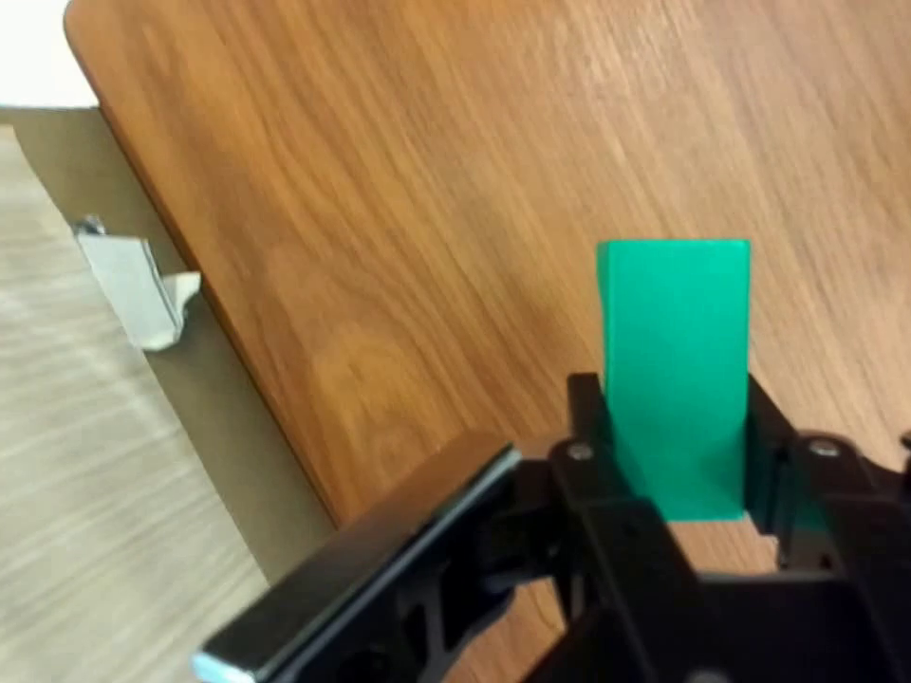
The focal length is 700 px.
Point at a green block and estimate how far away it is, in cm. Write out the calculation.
Position in the image: (672, 283)
Opposite edges: (674, 241), (676, 520)
Size in the image = √((676 − 674)² + (520 − 241)²) = 279 px
Actual size ≈ 6.0 cm
Depth = focal length × actual size / size in the image = 700 × 6.0 / 279 = 15.1 cm
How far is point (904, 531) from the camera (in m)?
0.095
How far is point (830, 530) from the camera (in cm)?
9.8
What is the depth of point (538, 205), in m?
0.263
